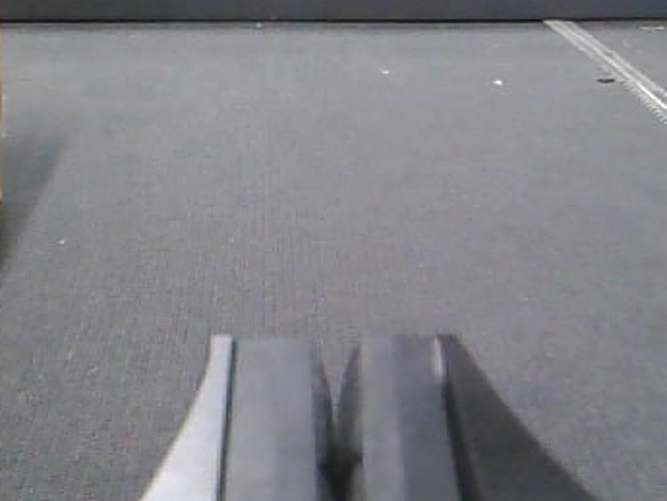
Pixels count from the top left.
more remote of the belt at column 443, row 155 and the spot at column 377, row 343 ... The belt at column 443, row 155.
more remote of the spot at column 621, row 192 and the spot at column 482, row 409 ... The spot at column 621, row 192.
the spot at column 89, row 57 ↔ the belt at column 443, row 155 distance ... 35.4 centimetres.
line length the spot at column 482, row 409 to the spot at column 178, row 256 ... 40.3 centimetres.
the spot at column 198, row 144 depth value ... 63.1 centimetres.
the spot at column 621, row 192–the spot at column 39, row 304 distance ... 33.4 centimetres.
